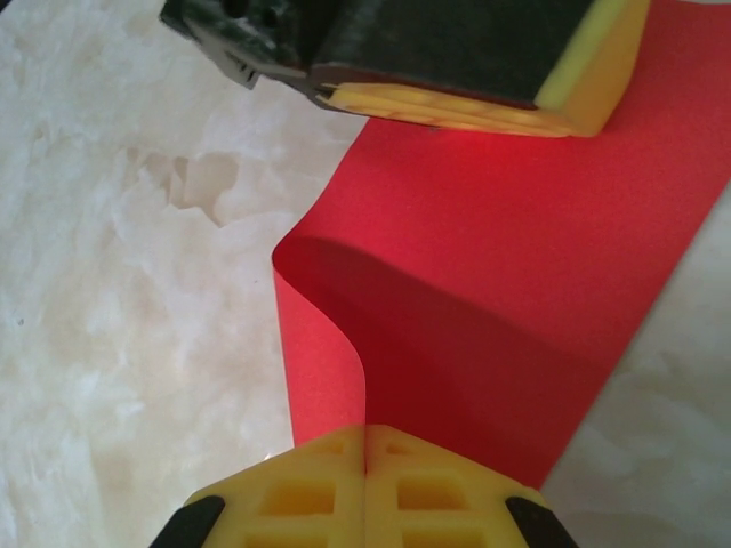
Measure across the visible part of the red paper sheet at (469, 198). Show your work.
Physical size: about 9.2 cm
Edges: (363, 133), (649, 307)
Size in the image = sqrt((649 - 363)^2 + (307 - 133)^2) = 335 px
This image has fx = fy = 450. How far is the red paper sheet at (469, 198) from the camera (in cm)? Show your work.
Distance = focal length * physical size / size in the image = 450 * 9.2 / 335 = 12.4 cm
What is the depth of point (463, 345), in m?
0.113
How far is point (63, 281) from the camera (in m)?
0.205
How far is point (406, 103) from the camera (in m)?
0.083
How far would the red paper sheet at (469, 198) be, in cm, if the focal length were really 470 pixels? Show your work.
Distance = focal length * physical size / size in the image = 470 * 9.2 / 335 = 12.9 cm
